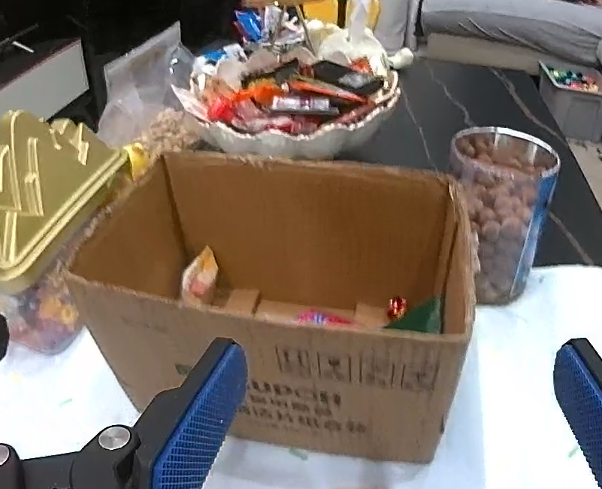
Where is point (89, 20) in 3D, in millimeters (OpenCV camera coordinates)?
(-861, -816, 1506)

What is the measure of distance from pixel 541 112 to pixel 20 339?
34.50 inches

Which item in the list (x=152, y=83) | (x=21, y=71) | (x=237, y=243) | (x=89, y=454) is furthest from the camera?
(x=21, y=71)

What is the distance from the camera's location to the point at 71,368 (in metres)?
0.380

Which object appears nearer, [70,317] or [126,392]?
[126,392]

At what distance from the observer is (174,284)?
1.302 ft

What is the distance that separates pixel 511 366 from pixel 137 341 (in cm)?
28.9

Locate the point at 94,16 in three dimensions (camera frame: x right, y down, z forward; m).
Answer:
(-0.853, -0.846, 1.528)

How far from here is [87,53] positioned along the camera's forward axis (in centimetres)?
155.0

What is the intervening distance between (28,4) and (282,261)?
5.727 feet

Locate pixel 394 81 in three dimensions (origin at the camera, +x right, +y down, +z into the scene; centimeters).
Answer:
(11.7, -21.0, 56.5)

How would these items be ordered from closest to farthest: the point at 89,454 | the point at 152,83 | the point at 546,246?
the point at 89,454, the point at 546,246, the point at 152,83

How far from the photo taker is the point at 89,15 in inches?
58.84

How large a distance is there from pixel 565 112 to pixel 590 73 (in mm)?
292

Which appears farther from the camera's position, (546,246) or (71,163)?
(546,246)

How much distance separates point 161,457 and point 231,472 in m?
0.261

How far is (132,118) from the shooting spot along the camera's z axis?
1.827 ft

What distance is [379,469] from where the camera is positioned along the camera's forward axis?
0.300 m

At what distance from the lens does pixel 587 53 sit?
1.473 metres

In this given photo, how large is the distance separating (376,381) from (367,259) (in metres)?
0.151

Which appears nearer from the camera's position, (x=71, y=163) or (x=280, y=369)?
(x=280, y=369)

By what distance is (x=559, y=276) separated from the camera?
0.421 m

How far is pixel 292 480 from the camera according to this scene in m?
0.299
